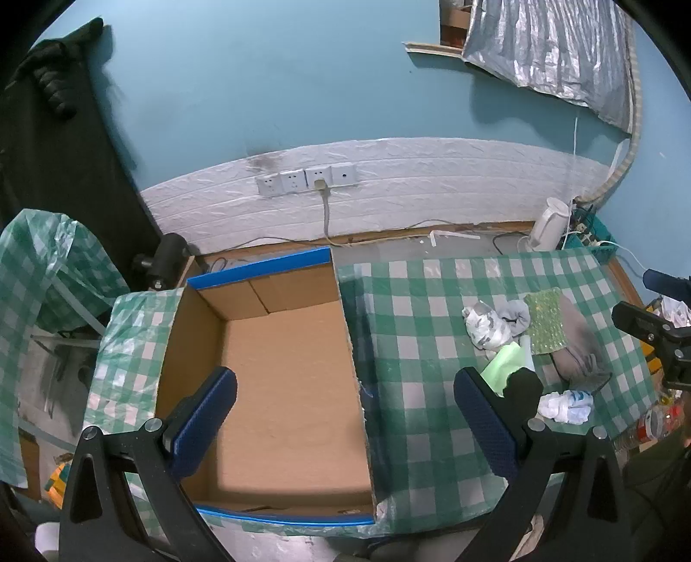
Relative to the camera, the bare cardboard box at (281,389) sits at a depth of 13.7 inches.
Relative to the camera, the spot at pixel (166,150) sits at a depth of 26.3 inches.
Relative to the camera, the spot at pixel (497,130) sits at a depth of 26.9 inches.
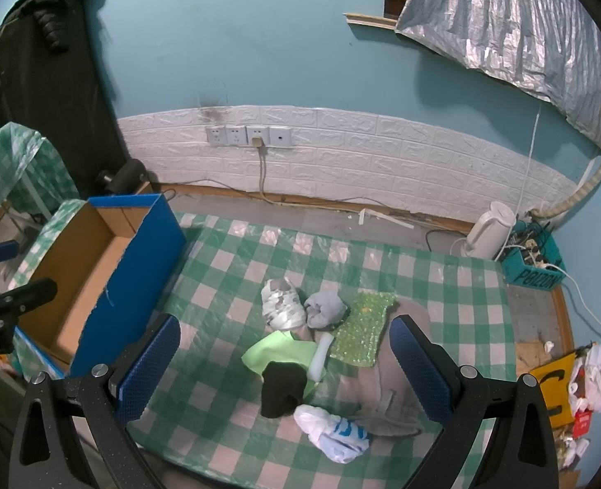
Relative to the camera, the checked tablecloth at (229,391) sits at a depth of 11.2 inches.
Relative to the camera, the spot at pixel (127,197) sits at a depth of 14.5 inches.
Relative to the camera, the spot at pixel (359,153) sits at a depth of 33.3 inches.
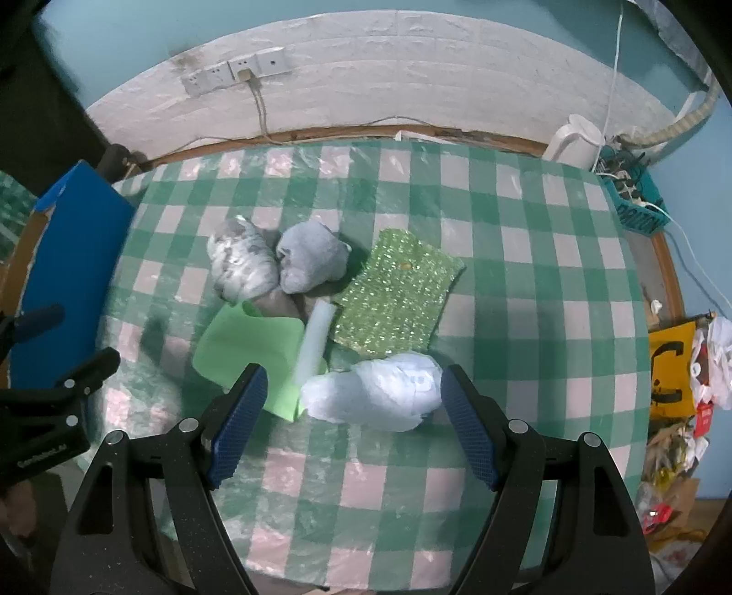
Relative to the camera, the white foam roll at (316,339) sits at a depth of 8.1 inches.
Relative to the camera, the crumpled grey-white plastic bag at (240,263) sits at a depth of 7.8 inches.
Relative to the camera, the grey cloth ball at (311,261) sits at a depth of 7.4 inches.
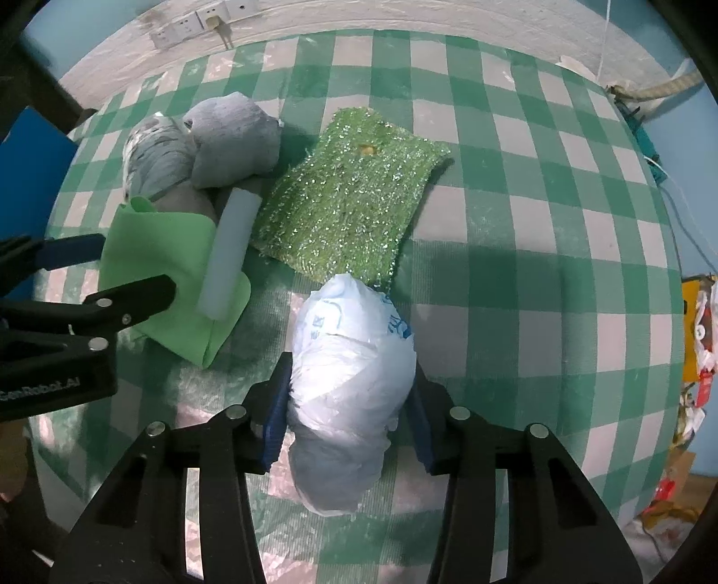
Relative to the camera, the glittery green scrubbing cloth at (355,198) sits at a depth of 5.3 inches.
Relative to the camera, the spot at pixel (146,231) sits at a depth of 4.3 inches.
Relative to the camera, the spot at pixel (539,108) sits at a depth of 5.7 inches.
